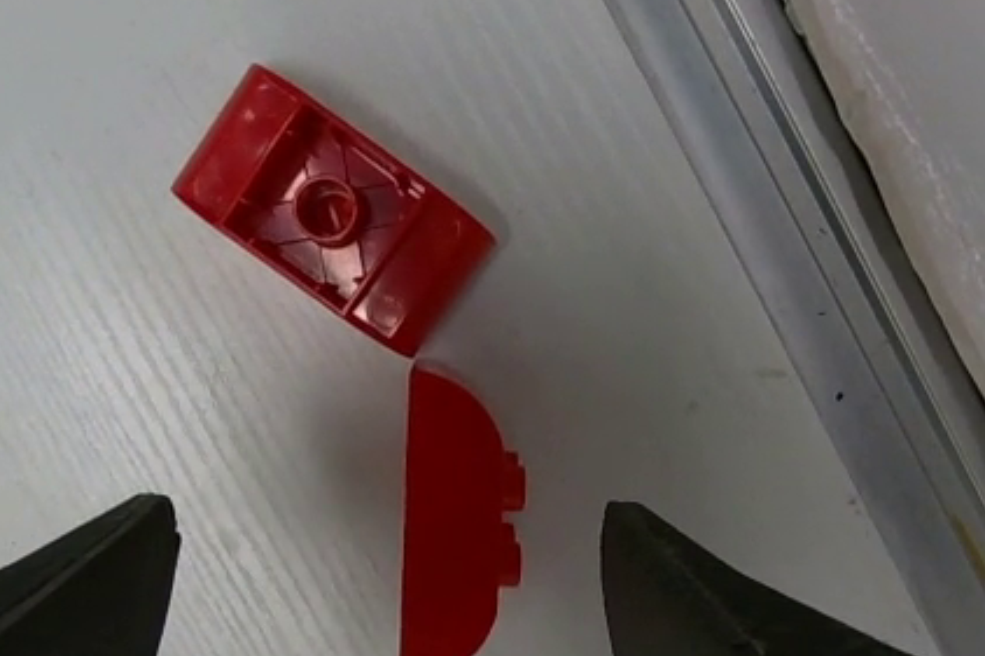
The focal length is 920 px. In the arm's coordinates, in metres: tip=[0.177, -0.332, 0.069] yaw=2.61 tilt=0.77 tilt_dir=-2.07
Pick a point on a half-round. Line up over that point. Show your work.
Half-round: pixel (456, 528)
Where the gripper would land: (395, 488)
Gap right in the picture ≈ 0.012 m
Gap up in the picture ≈ -0.008 m
Picture right, in the arm's axes = (cos(yaw), sin(yaw)) = (cos(2.61), sin(2.61)) = (-0.862, 0.507)
Picture up, in the arm's axes = (-sin(yaw), cos(yaw)) = (-0.507, -0.862)
Move = gap right * picture right + gap up * picture up = 0.012 * (-0.862, 0.507) + (-0.008) * (-0.507, -0.862) = (-0.006, 0.013) m
Goal = tip + move = (0.177, -0.332) + (-0.006, 0.013) = (0.171, -0.319) m
Length of the move = sqrt((-0.006)^2 + 0.013^2) = 0.014 m
Already lined up (within 0.02 m)? 0.014 < 0.02, so yes
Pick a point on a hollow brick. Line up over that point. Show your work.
Hollow brick: pixel (334, 206)
Where the gripper would land: (395, 488)
Gap right in the picture ≈ -0.012 m
Gap up in the picture ≈ 0.054 m
Picture right, in the arm's axes = (cos(yaw), sin(yaw)) = (cos(2.61), sin(2.61)) = (-0.862, 0.507)
Picture up, in the arm's axes = (-sin(yaw), cos(yaw)) = (-0.507, -0.862)
Move = gap right * picture right + gap up * picture up = -0.012 * (-0.862, 0.507) + 0.054 * (-0.507, -0.862) = (-0.017, -0.053) m
Goal = tip + move = (0.177, -0.332) + (-0.017, -0.053) = (0.160, -0.385) m
Length of the move = sqrt((-0.017)^2 + (-0.053)^2) = 0.056 m
Already lined up (within 0.02 m)? 0.056 >= 0.02, so no
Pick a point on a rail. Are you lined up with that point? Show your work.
Rail: pixel (785, 248)
Where the gripper would land: (395, 488)
Gap right in the picture ≈ 0.084 m
Gap up in the picture ≈ 0.048 m
Picture right, in the arm's axes = (cos(yaw), sin(yaw)) = (cos(2.61), sin(2.61)) = (-0.862, 0.507)
Picture up, in the arm's axes = (-sin(yaw), cos(yaw)) = (-0.507, -0.862)
Move = gap right * picture right + gap up * picture up = 0.084 * (-0.862, 0.507) + 0.048 * (-0.507, -0.862) = (-0.097, 0.001) m
Goal = tip + move = (0.177, -0.332) + (-0.097, 0.001) = (0.080, -0.331) m
Length of the move = sqrt((-0.097)^2 + 0.001^2) = 0.097 m
Lined up (within 0.02 m)? 0.097 >= 0.02, so no
